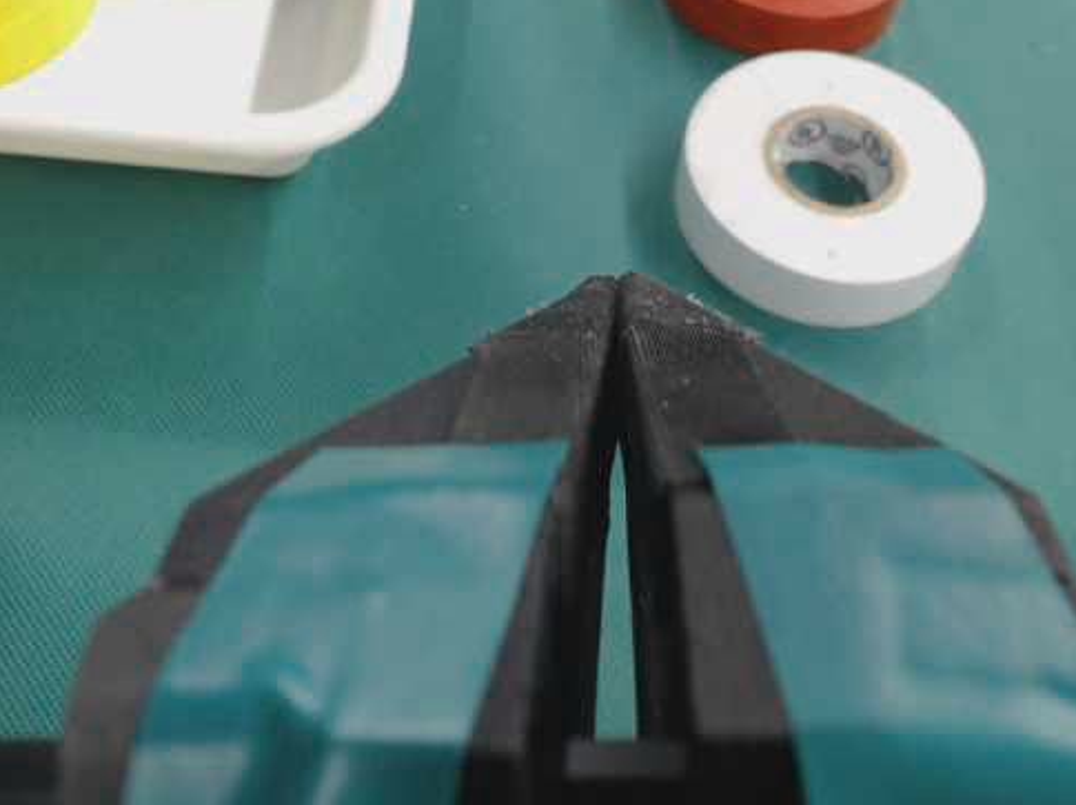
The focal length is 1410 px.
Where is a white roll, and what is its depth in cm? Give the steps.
Location: (731, 196)
Endpoints: (689, 120), (960, 256)
Size in pixels = √((960 − 689)² + (256 − 120)²) = 303 px
Actual size ≈ 5.8 cm
Depth = focal length × actual size ÷ size in pixels = 1410 × 5.8 ÷ 303 = 27.0 cm
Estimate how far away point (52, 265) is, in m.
0.26
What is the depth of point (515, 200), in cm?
28.3
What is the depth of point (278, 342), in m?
0.26
